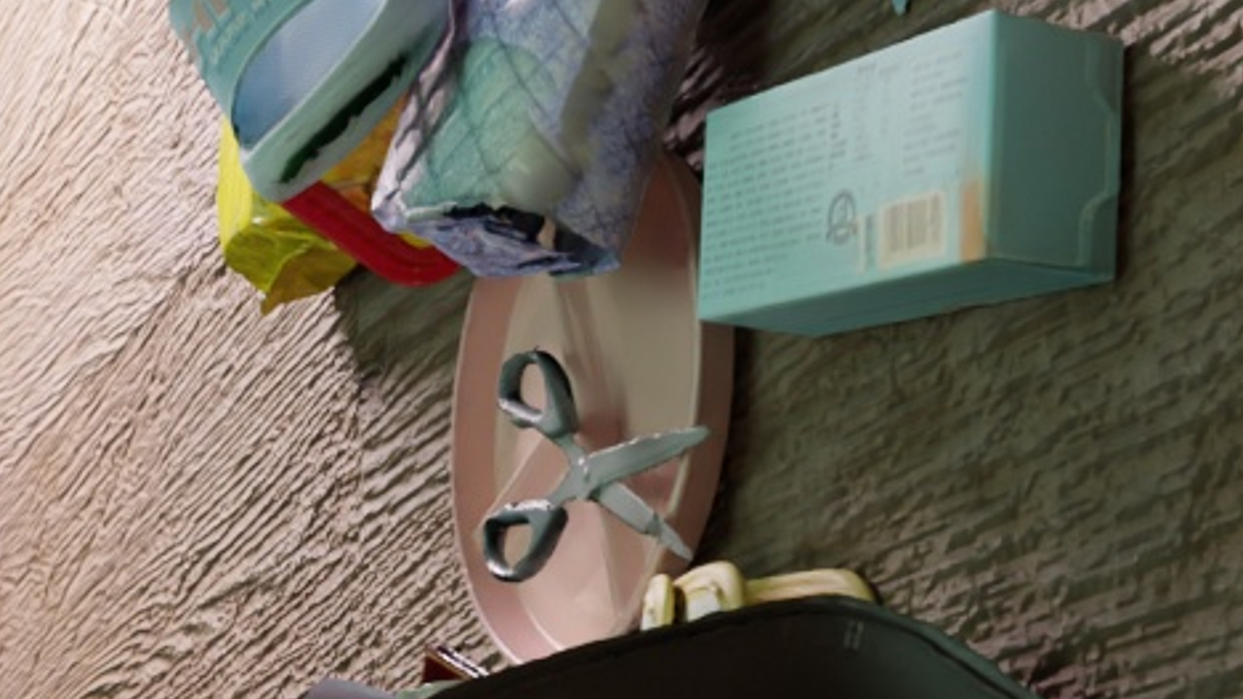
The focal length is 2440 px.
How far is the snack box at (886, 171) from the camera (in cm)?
77.4
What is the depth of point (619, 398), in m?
0.976
